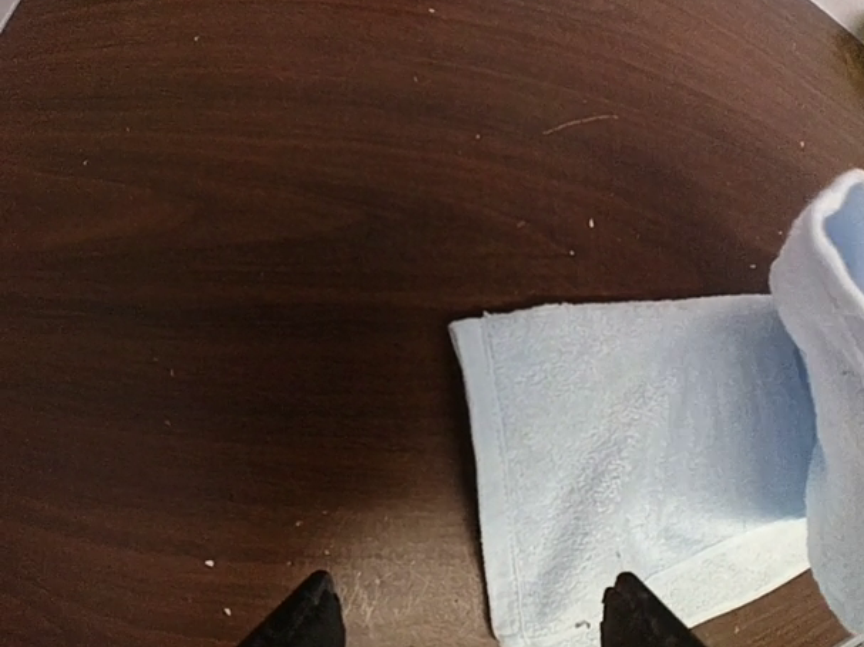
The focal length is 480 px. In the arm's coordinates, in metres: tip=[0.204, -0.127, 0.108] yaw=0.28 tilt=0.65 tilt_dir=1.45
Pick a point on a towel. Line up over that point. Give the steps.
Towel: at (672, 442)
Going straight down, the gripper lands at: (402, 518)
Gap right in the picture ≈ 0.133 m
Gap up in the picture ≈ 0.029 m
Picture right, in the arm's axes = (cos(yaw), sin(yaw)) = (cos(0.28), sin(0.28)) = (0.961, 0.276)
Picture up, in the arm's axes = (-sin(yaw), cos(yaw)) = (-0.276, 0.961)
Move = gap right × picture right + gap up × picture up = 0.133 × (0.961, 0.276) + 0.029 × (-0.276, 0.961) = (0.120, 0.065) m
Goal = tip + move = (0.204, -0.127) + (0.120, 0.065) = (0.324, -0.062) m
Length of the move = √(0.120² + 0.065²) = 0.136 m
Lined up before moving (within 0.02 m)? 0.136 ≥ 0.02, so no
